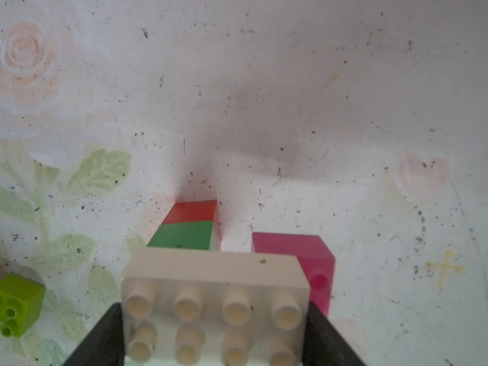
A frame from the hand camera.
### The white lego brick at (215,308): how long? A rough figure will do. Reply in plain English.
58 mm end to end.

